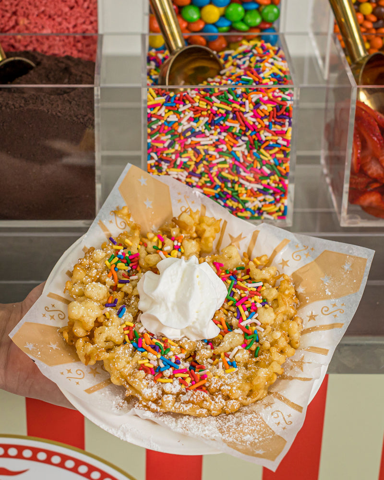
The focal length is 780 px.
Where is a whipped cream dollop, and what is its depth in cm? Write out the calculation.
Location: (181, 299)
Endpoints: (140, 296), (222, 302)
Apparent size = sqrt((222 - 140)^2 + (302 - 296)^2) = 82 px
Physical size ≈ 6.3 cm
Distance = focal length * physical size / apparent size = 780 * 6.3 / 82 = 59.9 cm
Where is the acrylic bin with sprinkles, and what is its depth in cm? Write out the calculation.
Location: (229, 129)
Endpoints: (208, 35), (258, 221)
Apparent size = sqrt((258 - 208)^2 + (221 - 35)^2) = 193 px
Physical size ≈ 17.8 cm
Distance = focal length * physical size / apparent size = 780 * 17.8 / 193 = 71.9 cm
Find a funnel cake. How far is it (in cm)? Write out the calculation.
Location: (182, 358)
Endpoints: (65, 285), (292, 354)
Apparent size = sqrt((292 - 65)^2 + (354 - 285)^2) = 237 px
Physical size ≈ 18.0 cm
Distance = focal length * physical size / apparent size = 780 * 18.0 / 237 = 59.2 cm
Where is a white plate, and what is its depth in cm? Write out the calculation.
Location: (146, 426)
Endpoints: (48, 281), (219, 451)
Apparent size = sqrt((219 - 48)^2 + (451 - 281)^2) = 241 px
Physical size ≈ 16.9 cm
Distance = focal length * physical size / apparent size = 780 * 16.9 / 241 = 54.7 cm
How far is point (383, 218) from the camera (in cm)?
73.4
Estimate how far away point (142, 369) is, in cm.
57.1
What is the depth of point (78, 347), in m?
0.578
